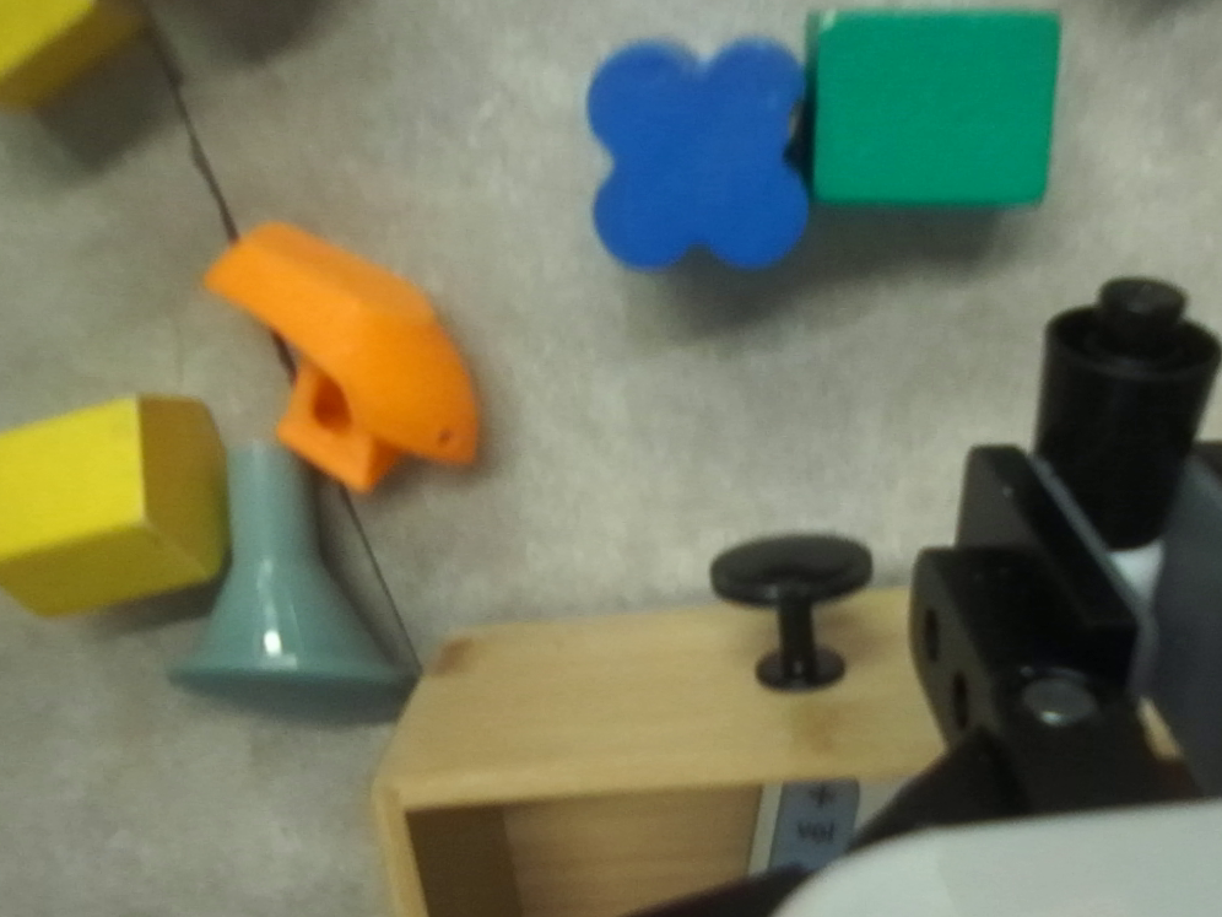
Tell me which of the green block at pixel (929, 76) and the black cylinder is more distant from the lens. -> The green block.
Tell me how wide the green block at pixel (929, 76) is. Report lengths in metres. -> ~0.041 metres.
